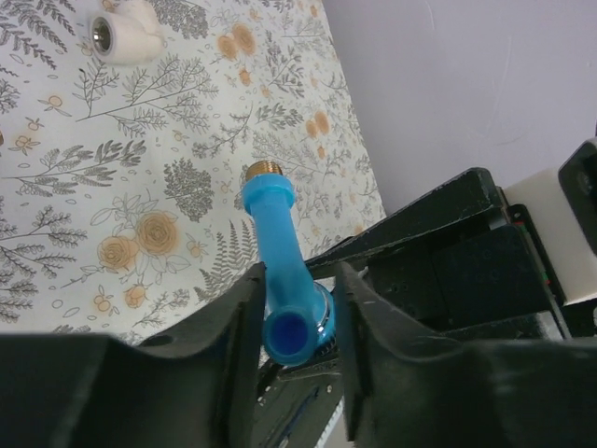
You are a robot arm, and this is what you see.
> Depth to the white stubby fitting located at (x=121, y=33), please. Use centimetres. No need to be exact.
About 29 cm.
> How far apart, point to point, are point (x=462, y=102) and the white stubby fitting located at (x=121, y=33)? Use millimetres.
My estimate is 578 mm.
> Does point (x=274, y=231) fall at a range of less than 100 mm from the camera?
No
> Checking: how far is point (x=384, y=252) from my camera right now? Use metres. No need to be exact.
Roughly 0.19 m from the viewpoint.
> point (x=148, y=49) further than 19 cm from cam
Yes
